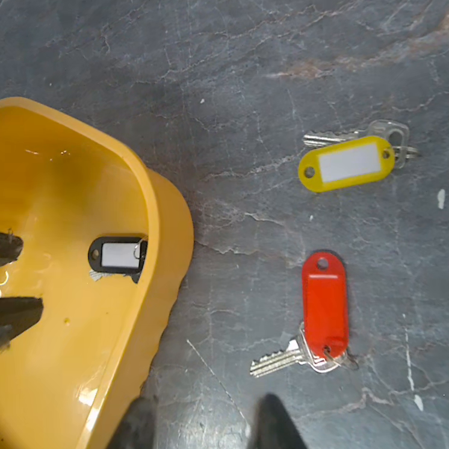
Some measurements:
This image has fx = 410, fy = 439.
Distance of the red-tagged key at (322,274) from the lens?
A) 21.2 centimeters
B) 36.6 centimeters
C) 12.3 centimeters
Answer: A
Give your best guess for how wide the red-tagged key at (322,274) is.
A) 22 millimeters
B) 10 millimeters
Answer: A
